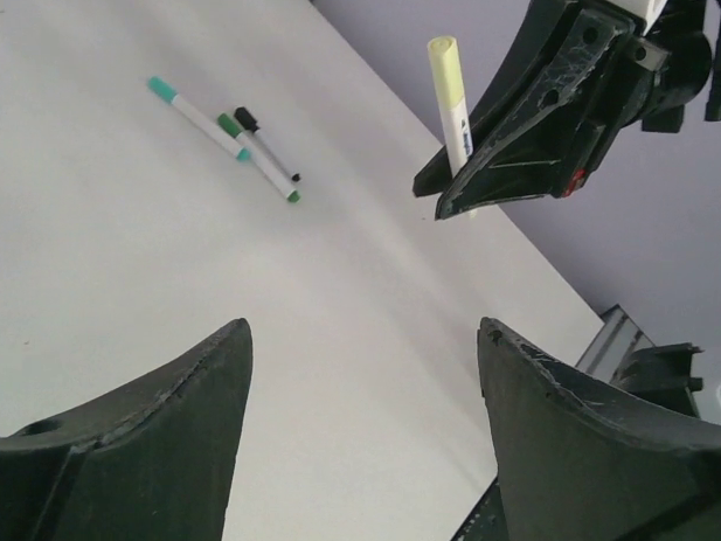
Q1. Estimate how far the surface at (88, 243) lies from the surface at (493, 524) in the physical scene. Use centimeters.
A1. 38.2 centimeters

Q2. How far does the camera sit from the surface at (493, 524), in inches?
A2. 15.7 inches

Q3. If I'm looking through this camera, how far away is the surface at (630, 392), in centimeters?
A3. 40.4 centimeters

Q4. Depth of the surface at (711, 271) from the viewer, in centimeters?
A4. 63.1 centimeters

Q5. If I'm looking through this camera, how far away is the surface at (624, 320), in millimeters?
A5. 699 millimeters

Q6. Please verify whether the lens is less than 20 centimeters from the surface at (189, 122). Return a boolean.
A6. false

